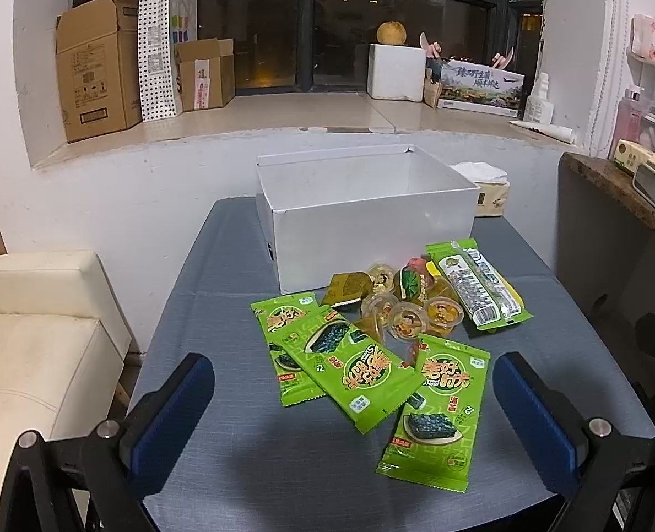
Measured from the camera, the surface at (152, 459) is 2.6 inches away.
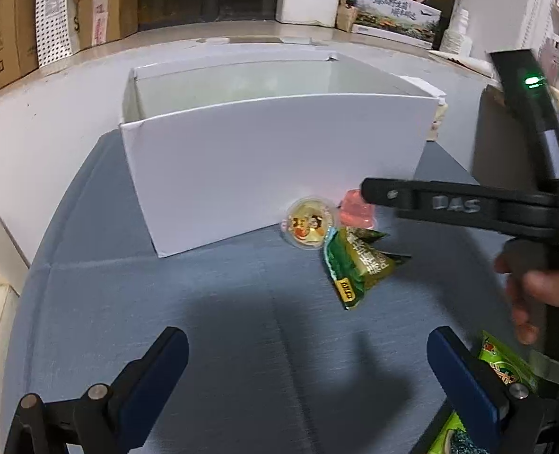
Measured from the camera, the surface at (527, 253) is 4.2 inches away.
